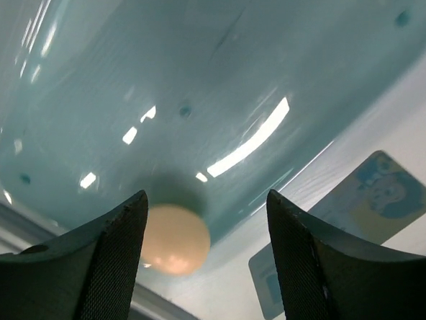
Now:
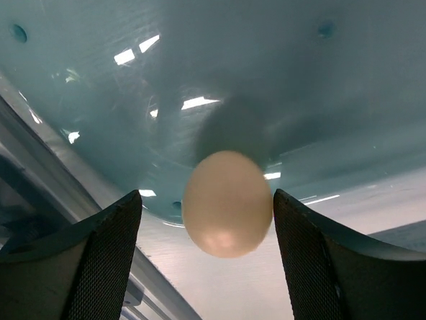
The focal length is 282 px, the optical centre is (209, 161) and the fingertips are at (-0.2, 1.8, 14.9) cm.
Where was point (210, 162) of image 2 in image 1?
[161, 209]
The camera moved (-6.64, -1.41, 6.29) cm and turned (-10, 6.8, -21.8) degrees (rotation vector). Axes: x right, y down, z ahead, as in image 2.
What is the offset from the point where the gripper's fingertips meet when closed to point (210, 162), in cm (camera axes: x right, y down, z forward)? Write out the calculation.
Same point in image 1: (161, 209)
Lens distortion: small
Without the rotation = (161, 209) rotated by (10, -6.8, 21.8) degrees = (121, 133)
Parallax in x = 121 − 210 = -89 px
Pixels from centre = 121 − 209 = -88 px
Depth = (focal length × move right − pixels from centre × move ahead) / parallax = (282 × (-6.64) − (-88) × 6.29) / (-89) = (-1872.48 − (-553.52)) / (-89) = -1318.96 / (-89) = 14.8 cm
Right of the camera = (x − centre x) × depth / focal length = (210 − 209) × 14.8 / 282 = 0.1 cm
Down from the camera = (y − centre y) × depth / focal length = (162 − 161) × 14.8 / 282 = 0.1 cm
Offset = (right, down, depth) − fingertips = (0.1, 0.1, 14.8) − (-0.2, 1.8, 14.9) = (0.3, -1.7, -0.1) cm
Would closing now pinch that exact spot? maybe
